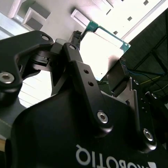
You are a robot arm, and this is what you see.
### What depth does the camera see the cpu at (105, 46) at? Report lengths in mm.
142 millimeters

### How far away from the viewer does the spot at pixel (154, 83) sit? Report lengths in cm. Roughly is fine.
146 centimeters

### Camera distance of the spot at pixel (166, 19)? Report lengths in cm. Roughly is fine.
99 centimeters

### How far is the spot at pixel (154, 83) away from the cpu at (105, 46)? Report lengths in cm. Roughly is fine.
150 centimeters

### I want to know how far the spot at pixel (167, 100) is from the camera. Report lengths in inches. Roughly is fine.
48 inches

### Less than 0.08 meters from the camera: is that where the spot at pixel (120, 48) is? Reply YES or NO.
NO

